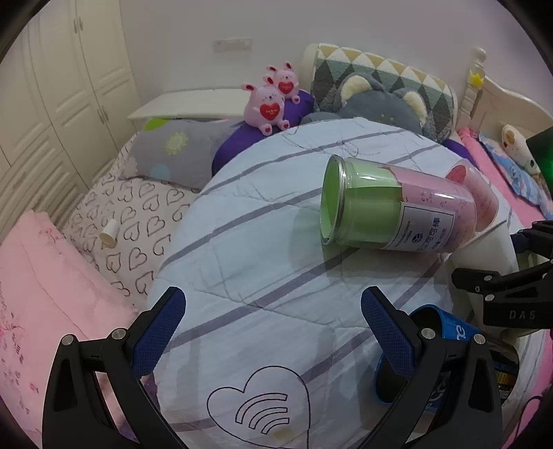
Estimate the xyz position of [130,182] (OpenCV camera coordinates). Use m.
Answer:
(-0.688, -0.216, 0.860)

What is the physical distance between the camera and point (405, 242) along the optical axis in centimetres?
13.2

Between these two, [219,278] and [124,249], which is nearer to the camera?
[219,278]

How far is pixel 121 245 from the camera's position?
0.66 metres

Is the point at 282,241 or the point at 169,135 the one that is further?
the point at 169,135

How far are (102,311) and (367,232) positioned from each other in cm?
52.7

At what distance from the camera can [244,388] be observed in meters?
0.10

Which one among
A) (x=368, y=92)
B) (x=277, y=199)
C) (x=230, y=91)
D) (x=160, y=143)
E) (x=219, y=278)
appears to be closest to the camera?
(x=219, y=278)

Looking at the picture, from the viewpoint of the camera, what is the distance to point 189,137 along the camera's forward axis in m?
0.79

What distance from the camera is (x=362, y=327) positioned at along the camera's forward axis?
0.413 feet

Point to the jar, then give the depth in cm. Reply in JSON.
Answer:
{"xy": [391, 207], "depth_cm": 12.2}

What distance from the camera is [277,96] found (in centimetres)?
49.7

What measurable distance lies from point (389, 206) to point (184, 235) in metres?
0.16

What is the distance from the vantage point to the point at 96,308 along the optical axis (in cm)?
34.2

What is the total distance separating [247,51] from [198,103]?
405 mm

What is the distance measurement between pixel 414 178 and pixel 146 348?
18.5 cm

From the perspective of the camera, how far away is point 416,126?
0.60 meters

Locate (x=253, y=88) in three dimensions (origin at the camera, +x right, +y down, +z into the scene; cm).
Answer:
(-4.7, -36.1, 47.2)
